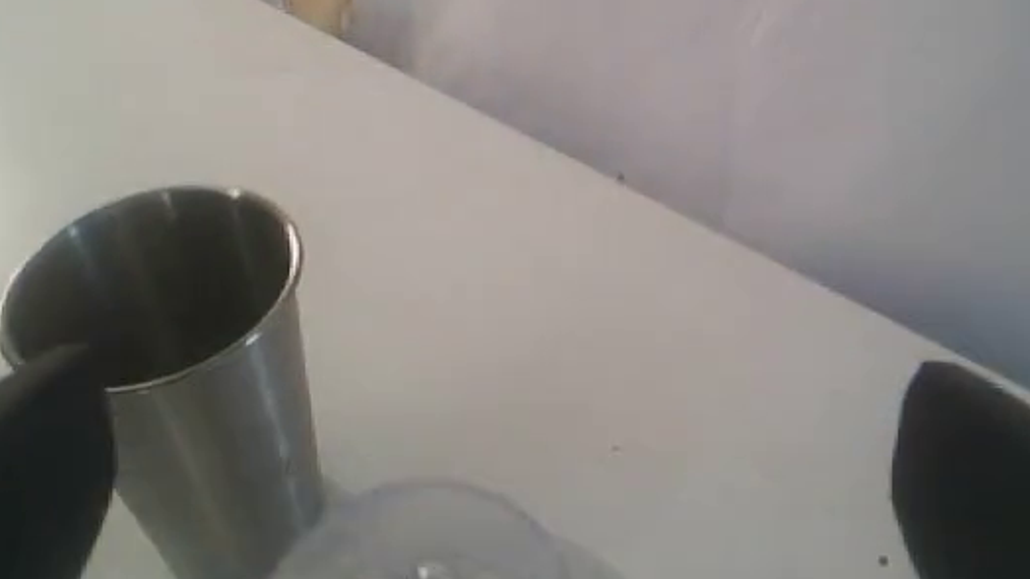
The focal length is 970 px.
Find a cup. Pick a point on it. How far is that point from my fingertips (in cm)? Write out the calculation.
Where the fingertips would meet: at (508, 466), depth ≈ 12.0 cm
Cup: at (172, 280), depth ≈ 34.3 cm
Ahead = object depth - fingertip depth = 34.3 - 12.0 = 22.3 cm
Right of the fingertips ≈ -11.5 cm
Down from the fingertips ≈ -0.3 cm
Total distance = sqrt(ahead^2 + right^2 + down^2) = sqrt(22.3^2 + (-11.5)^2 + (-0.3)^2) = 25.1 cm
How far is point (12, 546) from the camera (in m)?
0.10
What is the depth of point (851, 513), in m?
0.35
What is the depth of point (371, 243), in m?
0.48
